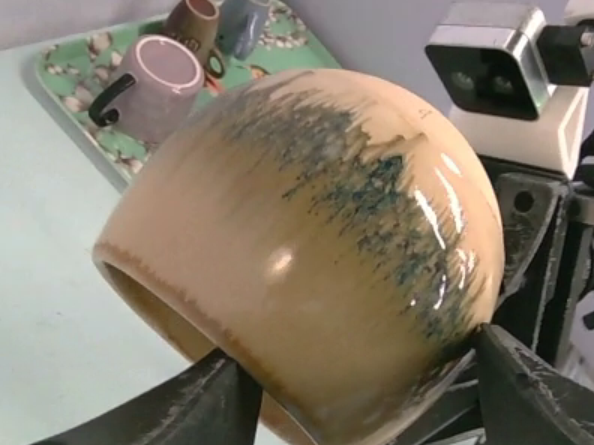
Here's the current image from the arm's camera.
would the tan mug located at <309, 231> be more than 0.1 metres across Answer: nope
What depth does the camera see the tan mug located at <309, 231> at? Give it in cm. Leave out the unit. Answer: 12.1
